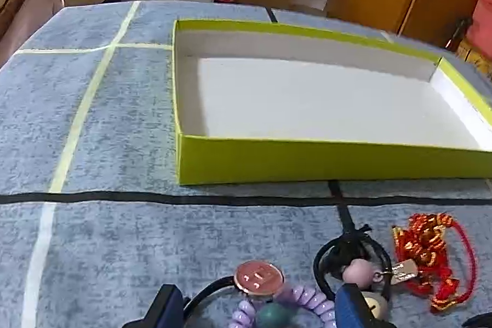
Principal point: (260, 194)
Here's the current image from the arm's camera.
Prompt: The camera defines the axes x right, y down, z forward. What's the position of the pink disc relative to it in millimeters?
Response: (1, 31, 134)

